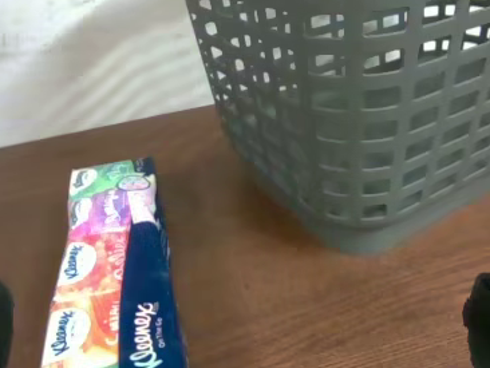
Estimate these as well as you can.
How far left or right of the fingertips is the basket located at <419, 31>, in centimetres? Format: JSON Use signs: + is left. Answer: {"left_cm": -8.8}
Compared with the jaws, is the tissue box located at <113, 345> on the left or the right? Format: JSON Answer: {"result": "left"}
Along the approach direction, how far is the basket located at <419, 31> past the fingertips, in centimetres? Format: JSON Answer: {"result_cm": 16.5}
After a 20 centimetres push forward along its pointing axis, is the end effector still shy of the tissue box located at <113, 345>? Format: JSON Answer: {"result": false}
